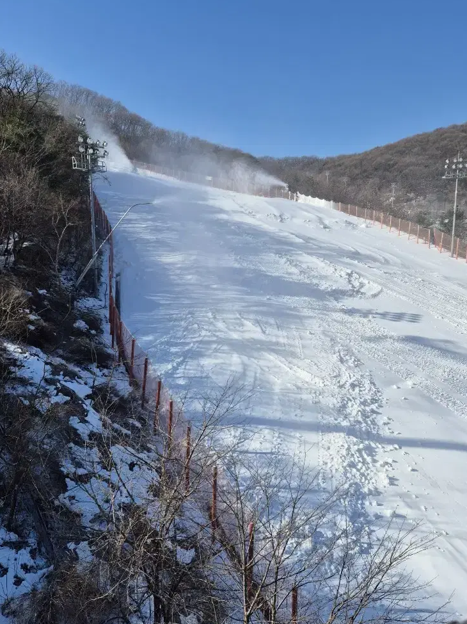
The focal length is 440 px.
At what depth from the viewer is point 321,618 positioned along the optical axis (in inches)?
311

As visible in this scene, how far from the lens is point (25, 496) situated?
28.7 feet

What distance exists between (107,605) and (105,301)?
17620 mm

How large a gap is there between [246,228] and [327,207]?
58.5 ft

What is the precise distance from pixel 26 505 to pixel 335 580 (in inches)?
251

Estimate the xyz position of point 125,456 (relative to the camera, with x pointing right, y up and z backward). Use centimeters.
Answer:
(-273, -362, -1113)

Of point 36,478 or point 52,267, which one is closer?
point 36,478

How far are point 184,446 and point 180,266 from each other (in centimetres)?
2083

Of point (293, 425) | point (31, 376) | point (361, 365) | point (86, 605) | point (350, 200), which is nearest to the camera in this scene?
point (86, 605)

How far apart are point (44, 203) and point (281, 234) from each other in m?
18.7

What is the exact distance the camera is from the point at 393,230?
132 ft

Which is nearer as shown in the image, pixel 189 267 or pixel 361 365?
pixel 361 365

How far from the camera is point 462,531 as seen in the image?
10975 mm

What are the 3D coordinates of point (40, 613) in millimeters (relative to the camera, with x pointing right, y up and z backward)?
(-3036, -4730, -6947)

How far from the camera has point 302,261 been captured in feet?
97.7

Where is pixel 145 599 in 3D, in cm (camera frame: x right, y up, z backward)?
(-133, -431, -670)

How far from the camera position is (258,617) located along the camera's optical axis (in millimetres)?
6912

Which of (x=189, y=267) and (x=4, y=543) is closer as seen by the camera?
(x=4, y=543)

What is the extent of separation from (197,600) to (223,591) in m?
0.41

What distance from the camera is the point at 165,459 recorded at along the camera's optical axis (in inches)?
261

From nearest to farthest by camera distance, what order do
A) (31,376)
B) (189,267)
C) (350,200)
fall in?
(31,376)
(189,267)
(350,200)

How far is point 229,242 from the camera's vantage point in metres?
32.2

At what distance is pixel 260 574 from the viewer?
7.05 meters
